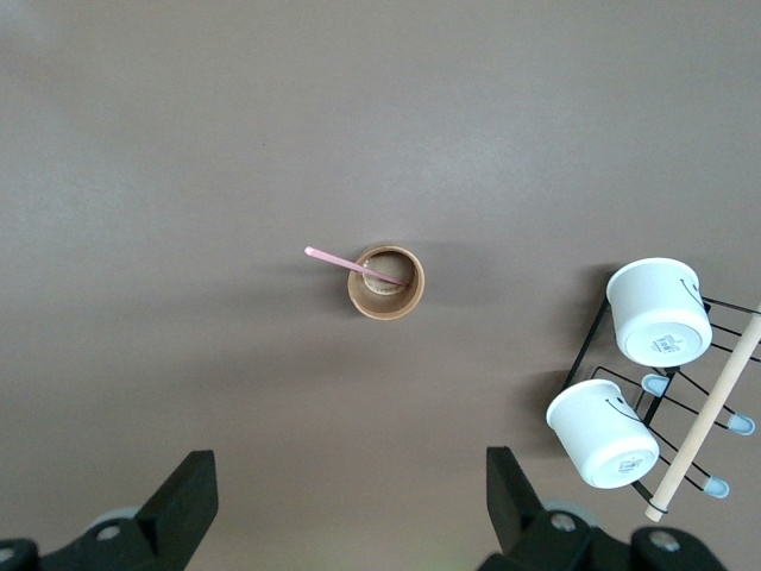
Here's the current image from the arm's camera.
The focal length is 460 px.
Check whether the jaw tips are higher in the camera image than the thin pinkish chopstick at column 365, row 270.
no
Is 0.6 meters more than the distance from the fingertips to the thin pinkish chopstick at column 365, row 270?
yes
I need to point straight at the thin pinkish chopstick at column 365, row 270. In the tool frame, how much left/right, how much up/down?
0.005 meters left and 0.039 meters up
